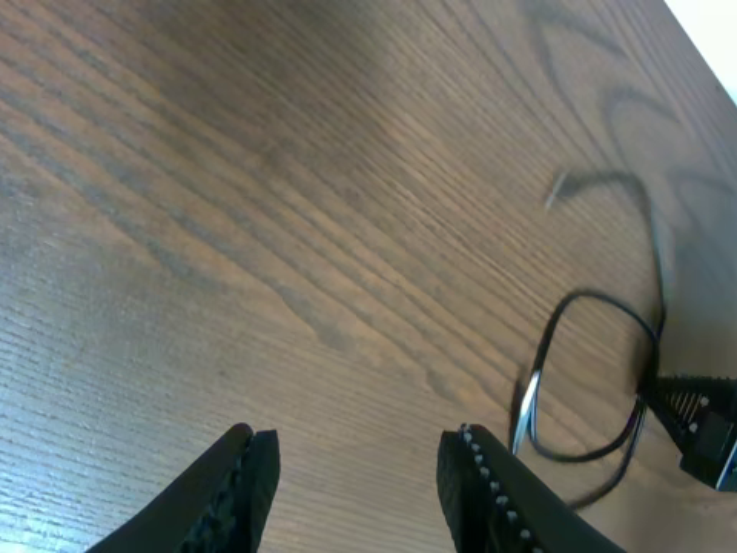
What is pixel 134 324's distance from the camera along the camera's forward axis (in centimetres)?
22.1

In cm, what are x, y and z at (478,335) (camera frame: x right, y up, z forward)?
(7.1, -3.8, 32.6)

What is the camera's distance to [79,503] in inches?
8.53

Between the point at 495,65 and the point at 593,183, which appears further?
the point at 593,183

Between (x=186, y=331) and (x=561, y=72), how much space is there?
0.962ft

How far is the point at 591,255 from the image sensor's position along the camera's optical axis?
37.6 cm

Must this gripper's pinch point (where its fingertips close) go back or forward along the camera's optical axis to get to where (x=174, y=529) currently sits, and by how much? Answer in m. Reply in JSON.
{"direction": "back", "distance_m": 0.036}

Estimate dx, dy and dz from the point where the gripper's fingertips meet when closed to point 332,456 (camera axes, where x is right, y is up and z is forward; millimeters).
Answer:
(-18, -68, 185)

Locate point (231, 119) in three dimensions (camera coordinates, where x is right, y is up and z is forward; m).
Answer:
(-0.065, 0.074, 0.234)

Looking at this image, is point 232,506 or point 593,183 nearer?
point 232,506

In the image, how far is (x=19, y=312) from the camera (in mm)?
199

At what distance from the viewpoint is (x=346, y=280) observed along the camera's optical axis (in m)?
0.273

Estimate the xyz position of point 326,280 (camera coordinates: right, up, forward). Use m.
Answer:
(-0.023, -0.002, 0.267)

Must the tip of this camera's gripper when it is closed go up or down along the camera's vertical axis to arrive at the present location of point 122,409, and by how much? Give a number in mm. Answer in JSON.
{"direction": "down", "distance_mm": 26}

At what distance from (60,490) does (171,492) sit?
0.631 feet

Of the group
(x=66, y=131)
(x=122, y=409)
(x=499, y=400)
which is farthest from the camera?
(x=499, y=400)

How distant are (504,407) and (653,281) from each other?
0.605ft

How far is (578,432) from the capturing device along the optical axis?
0.388 m

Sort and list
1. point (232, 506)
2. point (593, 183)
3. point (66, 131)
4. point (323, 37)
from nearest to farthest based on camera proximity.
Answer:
1. point (232, 506)
2. point (66, 131)
3. point (323, 37)
4. point (593, 183)

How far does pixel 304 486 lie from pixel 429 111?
22.3 cm

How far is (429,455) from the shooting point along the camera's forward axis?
1.034 feet

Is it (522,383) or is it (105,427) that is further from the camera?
(522,383)

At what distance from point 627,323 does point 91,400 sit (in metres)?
0.383

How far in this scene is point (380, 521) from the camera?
0.988 feet

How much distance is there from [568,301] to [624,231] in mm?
80

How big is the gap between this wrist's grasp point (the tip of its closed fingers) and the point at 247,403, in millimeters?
170

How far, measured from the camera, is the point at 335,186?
265mm
